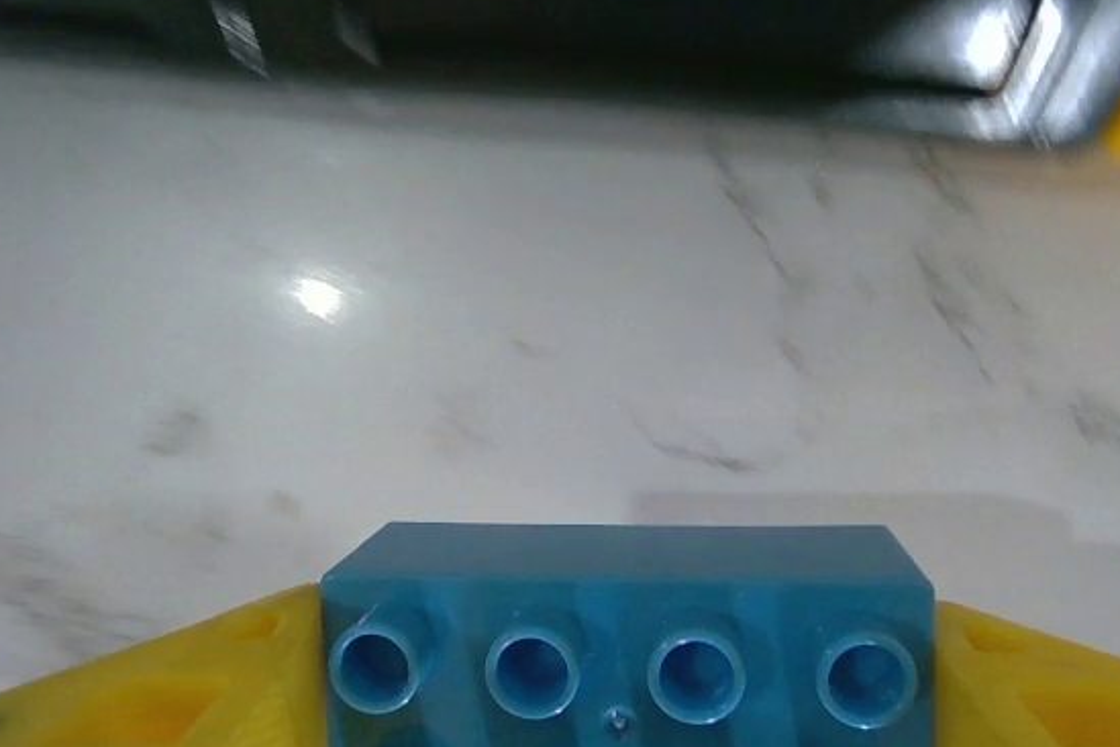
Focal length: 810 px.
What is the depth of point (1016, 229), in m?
0.136
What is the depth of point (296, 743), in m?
0.081
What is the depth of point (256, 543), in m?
0.154
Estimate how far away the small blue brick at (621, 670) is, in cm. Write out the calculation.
Actual size ≈ 6.0 cm
Edges: (329, 670), (931, 670)
Size in the image = 931 − 329 = 602 px
Depth = focal length × actual size ÷ size in the image = 810 × 6.0 ÷ 602 = 8.1 cm
